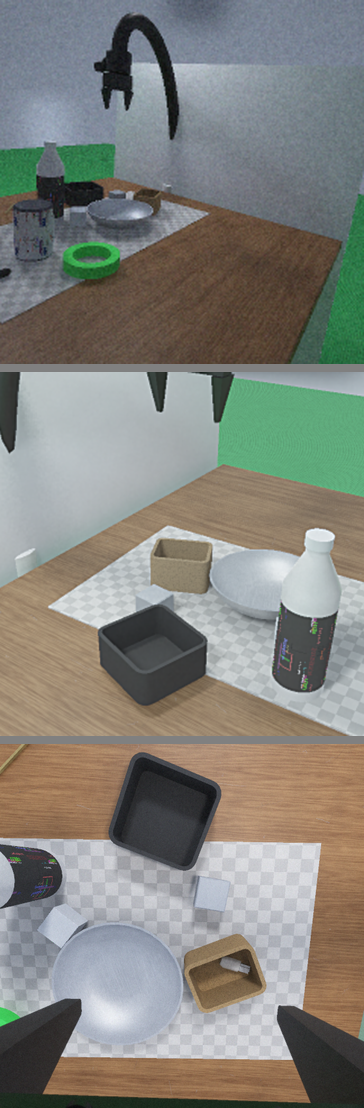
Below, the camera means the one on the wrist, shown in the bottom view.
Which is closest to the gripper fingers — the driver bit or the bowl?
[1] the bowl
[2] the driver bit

[1]

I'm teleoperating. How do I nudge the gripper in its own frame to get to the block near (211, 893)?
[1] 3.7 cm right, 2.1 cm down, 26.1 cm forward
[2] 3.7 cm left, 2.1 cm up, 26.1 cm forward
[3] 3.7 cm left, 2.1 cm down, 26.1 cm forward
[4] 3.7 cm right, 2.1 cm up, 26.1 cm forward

[4]

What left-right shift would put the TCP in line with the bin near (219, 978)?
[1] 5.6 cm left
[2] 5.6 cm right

[2]

